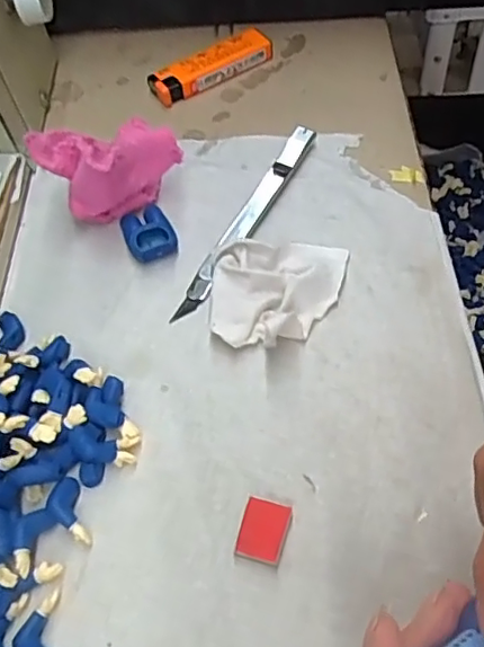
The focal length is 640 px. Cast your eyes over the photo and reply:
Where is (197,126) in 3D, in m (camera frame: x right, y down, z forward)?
(-0.026, -0.117, 0.387)

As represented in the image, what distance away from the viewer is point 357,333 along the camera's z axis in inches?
11.65

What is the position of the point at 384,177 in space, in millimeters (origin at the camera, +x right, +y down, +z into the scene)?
(79, -81, 350)

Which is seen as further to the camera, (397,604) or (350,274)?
(350,274)

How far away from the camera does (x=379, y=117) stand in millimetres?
375

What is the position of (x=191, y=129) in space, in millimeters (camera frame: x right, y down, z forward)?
(-29, -115, 387)

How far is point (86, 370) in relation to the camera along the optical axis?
0.905 feet

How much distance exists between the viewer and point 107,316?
1.029ft

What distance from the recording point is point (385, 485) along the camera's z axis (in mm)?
252

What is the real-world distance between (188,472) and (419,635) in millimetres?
121

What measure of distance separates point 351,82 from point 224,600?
30.9cm

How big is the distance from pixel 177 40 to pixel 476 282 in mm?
336

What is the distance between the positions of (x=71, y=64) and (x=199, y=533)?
0.319 metres

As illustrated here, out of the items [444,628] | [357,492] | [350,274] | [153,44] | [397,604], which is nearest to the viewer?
[444,628]

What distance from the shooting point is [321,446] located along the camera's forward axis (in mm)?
265

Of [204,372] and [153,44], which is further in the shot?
[153,44]

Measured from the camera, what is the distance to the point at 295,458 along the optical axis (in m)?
0.264

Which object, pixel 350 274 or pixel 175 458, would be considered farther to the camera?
pixel 350 274

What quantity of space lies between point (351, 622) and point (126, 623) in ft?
0.271

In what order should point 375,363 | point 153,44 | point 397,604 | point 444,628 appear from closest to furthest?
point 444,628, point 397,604, point 375,363, point 153,44

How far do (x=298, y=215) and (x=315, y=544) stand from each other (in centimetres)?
17.2

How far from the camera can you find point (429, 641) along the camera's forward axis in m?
0.168

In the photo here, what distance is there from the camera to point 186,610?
0.775 feet
